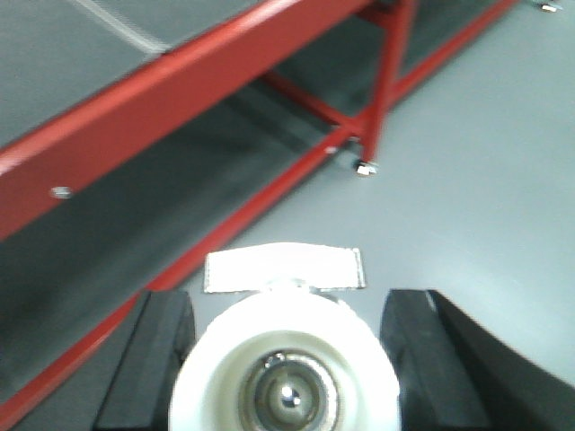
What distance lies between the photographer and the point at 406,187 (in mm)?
1484

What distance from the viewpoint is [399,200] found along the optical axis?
145.0cm

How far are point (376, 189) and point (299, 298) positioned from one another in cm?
140.3

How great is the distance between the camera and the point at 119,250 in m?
1.297

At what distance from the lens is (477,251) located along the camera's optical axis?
133.6cm

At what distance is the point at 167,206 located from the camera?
4.593 feet

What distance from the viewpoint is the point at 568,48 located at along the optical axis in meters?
1.994

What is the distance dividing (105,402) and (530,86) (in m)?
2.102

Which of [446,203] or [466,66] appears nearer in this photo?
[446,203]

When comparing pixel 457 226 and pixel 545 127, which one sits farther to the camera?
pixel 545 127

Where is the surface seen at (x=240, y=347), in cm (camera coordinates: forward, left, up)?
(10.1, 1.1, -3.3)

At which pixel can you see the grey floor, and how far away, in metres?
(485, 180), 1.511 metres

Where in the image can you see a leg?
(382, 90)

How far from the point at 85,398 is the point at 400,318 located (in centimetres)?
6.8

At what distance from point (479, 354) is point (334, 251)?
0.052 meters

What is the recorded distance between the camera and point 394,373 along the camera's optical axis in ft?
0.343

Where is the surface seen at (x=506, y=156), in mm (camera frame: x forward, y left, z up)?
(1587, -777, 157)

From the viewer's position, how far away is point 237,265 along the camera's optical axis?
0.128 m

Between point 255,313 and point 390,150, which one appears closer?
point 255,313
